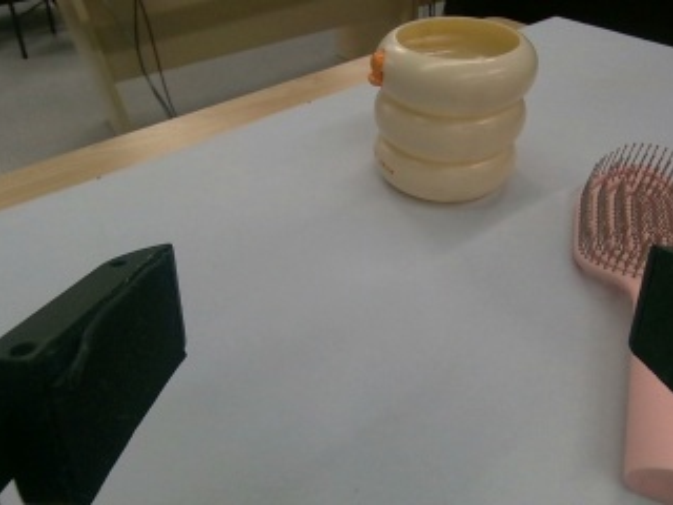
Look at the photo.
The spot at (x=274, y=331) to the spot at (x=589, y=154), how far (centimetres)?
28.8 cm

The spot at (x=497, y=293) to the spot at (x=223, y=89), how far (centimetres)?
193.2 cm

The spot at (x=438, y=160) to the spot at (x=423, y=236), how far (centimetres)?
5.0 cm

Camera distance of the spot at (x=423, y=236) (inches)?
11.8 in

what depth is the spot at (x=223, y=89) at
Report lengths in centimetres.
196.2 cm

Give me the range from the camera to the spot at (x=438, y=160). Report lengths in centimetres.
29.7 cm

